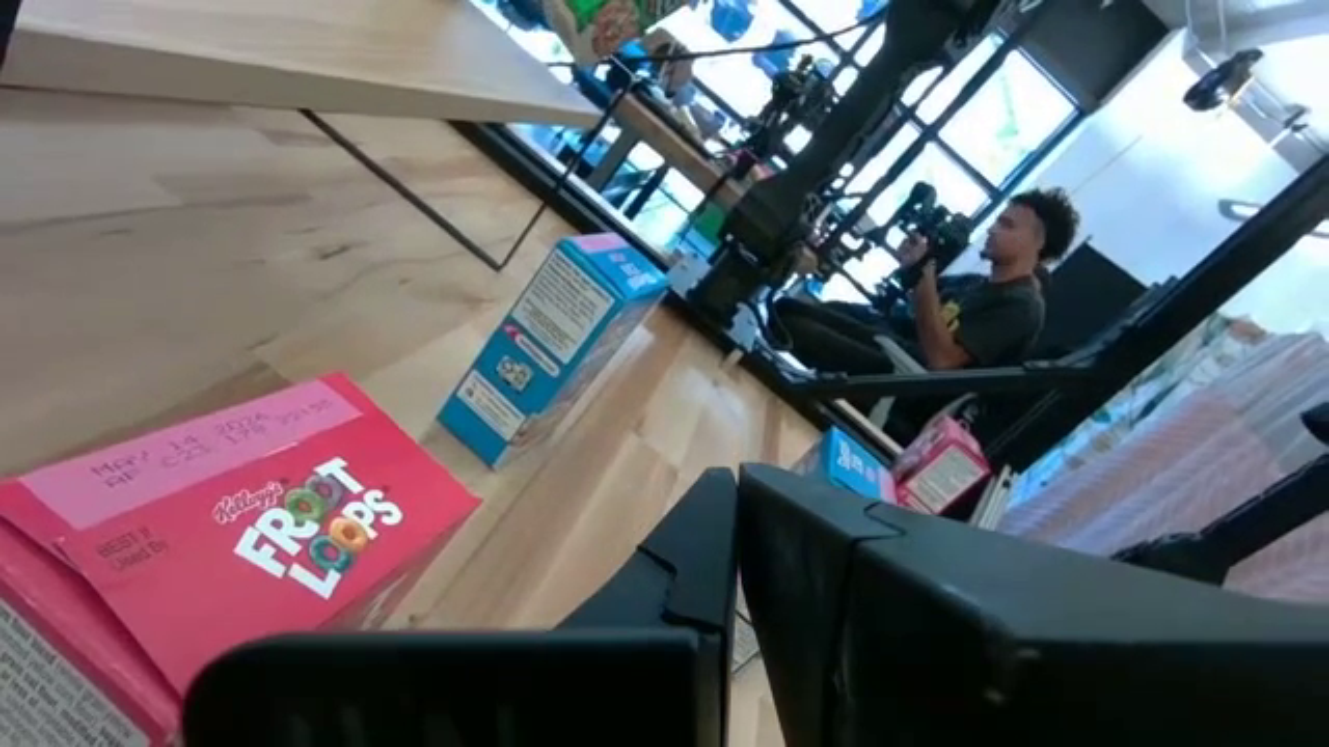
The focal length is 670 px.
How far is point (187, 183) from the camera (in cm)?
36.7
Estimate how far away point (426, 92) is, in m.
0.25
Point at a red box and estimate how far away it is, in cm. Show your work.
Location: (939, 467)
Opposite edges: (911, 444), (962, 496)
Apparent size = sqrt((962 - 911)^2 + (496 - 444)^2) = 73 px
Real size: about 6.3 cm
Depth = focal length * real size / apparent size = 670 * 6.3 / 73 = 57.8 cm
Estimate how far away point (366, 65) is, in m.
0.22
